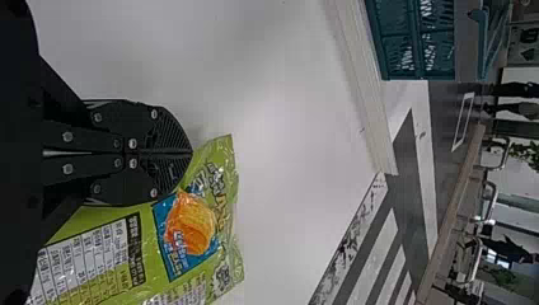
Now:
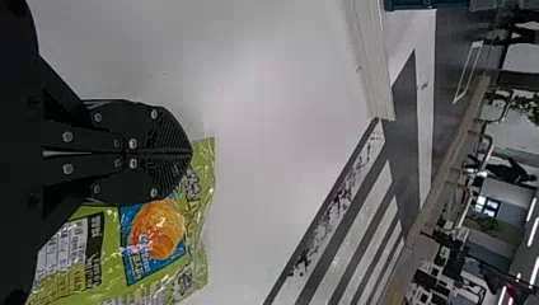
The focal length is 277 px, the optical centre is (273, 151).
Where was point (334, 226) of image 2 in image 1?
[341, 278]
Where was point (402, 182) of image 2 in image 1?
[408, 230]
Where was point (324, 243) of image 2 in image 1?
[331, 296]
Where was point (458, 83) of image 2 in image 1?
[455, 130]
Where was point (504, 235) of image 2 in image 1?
[522, 289]
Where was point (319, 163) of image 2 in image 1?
[329, 214]
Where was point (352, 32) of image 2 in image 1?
[355, 97]
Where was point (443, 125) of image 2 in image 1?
[443, 171]
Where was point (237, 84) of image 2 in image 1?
[259, 146]
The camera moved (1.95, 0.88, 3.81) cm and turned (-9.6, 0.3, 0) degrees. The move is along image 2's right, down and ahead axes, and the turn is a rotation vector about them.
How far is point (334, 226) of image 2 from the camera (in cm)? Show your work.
Match in image 1: (341, 278)
Lens distortion: small
Without the rotation = (341, 278) rotated by (9.6, -0.3, 0) degrees = (336, 225)
Parallax in x = 336 - 334 = 2 px, too small to triangulate
Depth by eye ≈ 257.3 cm
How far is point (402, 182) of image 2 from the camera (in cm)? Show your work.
Match in image 1: (408, 230)
Lens distortion: small
Without the rotation = (408, 230) rotated by (9.6, -0.3, 0) degrees = (402, 182)
Parallax in x = 402 - 402 = 0 px, too small to triangulate
Depth by eye ≈ 395.3 cm
